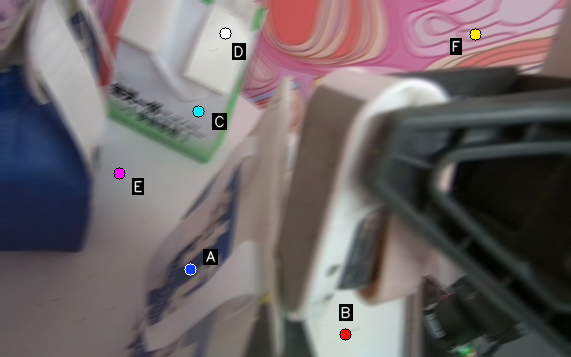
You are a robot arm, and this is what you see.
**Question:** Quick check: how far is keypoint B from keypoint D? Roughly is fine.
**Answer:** 462 mm

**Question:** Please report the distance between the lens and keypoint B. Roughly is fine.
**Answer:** 403 mm

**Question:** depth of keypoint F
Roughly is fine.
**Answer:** 550 mm

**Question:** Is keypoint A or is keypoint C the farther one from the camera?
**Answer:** keypoint C

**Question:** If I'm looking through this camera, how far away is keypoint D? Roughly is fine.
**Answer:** 395 mm

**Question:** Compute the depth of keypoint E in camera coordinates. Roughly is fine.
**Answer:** 398 mm

